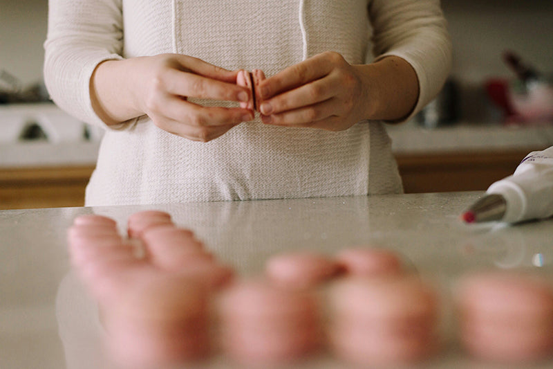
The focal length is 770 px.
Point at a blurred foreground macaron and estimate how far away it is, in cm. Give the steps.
Pixel: (383, 320)
Edges: (329, 316), (437, 324)
Size in the image = √((437 - 329)² + (324 - 316)²) = 108 px
Real size ≈ 4.4 cm
Depth = focal length × real size / size in the image = 770 × 4.4 / 108 = 31.4 cm
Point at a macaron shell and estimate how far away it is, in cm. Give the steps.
Pixel: (383, 297)
Edges: (330, 297), (436, 298)
Size in the image = √((436 - 330)² + (298 - 297)²) = 106 px
Real size ≈ 4.5 cm
Depth = focal length × real size / size in the image = 770 × 4.5 / 106 = 32.7 cm
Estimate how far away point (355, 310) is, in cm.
31.8
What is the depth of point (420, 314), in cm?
31.7
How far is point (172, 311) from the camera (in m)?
0.320
